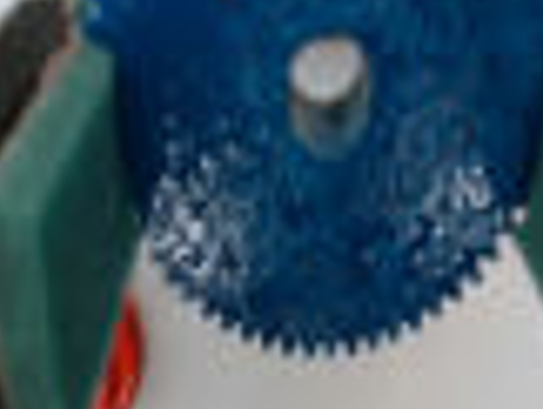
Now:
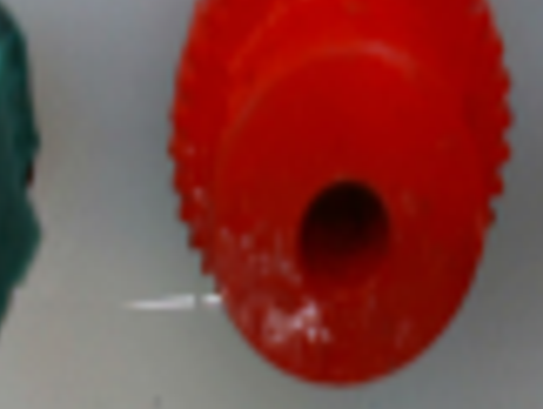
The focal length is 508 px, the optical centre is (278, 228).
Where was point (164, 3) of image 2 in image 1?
out of view
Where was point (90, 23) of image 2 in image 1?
out of view
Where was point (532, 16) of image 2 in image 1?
out of view
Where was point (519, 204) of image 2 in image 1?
out of view
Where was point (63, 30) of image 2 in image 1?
out of view
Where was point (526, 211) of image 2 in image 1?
out of view
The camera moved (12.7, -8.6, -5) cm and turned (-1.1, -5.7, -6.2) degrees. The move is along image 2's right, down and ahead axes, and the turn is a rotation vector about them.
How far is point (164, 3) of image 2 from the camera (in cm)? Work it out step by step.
In image 1: out of view, so can't triangulate
Depth by eye ≈ 21.4 cm
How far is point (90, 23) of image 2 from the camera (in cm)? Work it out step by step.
In image 1: out of view, so can't triangulate
Depth by eye ≈ 21.8 cm
